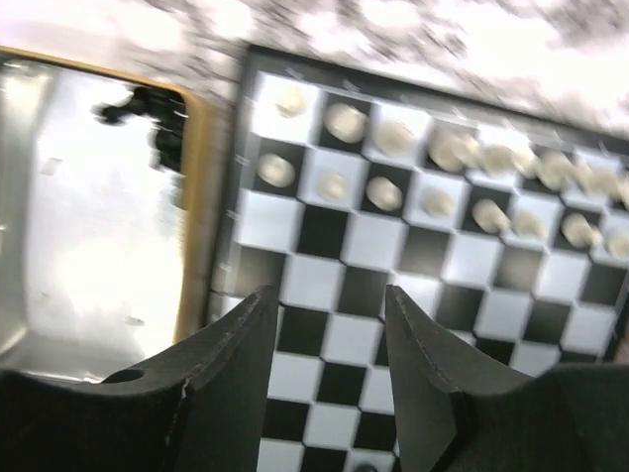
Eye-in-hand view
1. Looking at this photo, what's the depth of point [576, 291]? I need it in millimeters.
I'd say 265 mm.
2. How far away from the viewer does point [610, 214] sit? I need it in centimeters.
That's 25.4 cm.
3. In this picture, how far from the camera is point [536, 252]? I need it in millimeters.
Close to 258 mm.
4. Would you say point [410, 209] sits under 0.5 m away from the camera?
Yep.
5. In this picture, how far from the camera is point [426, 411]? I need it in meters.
The camera is 0.068 m from point [426, 411].
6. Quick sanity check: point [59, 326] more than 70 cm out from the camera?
Nope.
